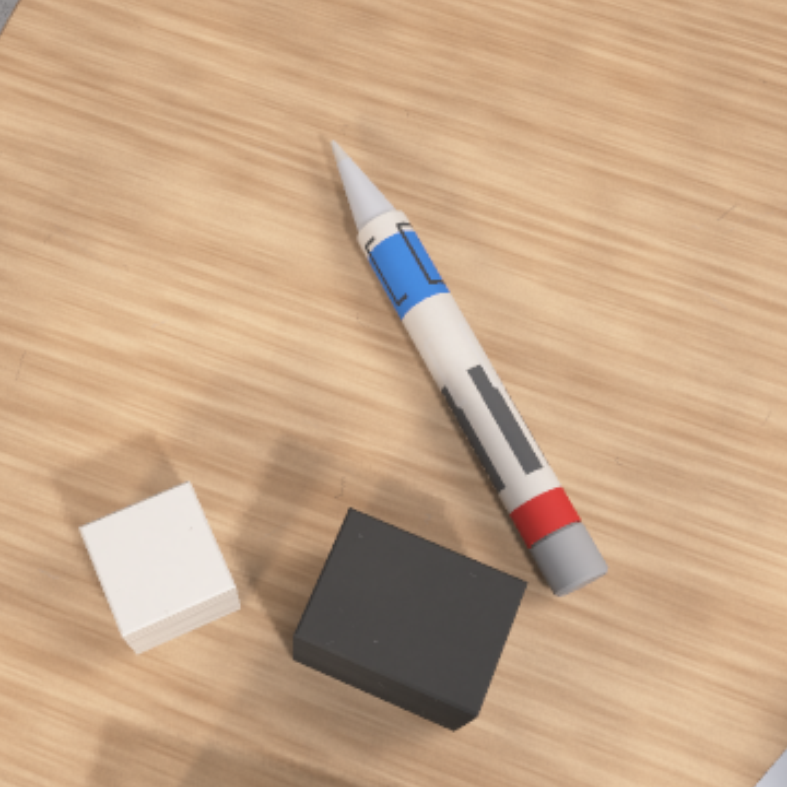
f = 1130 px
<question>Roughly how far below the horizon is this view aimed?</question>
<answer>68 degrees</answer>
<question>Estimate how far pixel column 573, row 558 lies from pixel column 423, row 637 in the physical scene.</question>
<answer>2.1 inches</answer>
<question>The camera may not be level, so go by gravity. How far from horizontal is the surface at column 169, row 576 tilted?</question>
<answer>0 degrees</answer>
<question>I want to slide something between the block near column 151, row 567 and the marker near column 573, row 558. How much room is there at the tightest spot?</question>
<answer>2.8 inches</answer>
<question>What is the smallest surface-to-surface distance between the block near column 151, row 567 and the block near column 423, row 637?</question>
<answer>0.7 inches</answer>
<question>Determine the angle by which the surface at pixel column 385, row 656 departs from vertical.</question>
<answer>89 degrees</answer>
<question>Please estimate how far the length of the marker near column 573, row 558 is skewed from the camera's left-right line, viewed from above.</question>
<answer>63 degrees</answer>
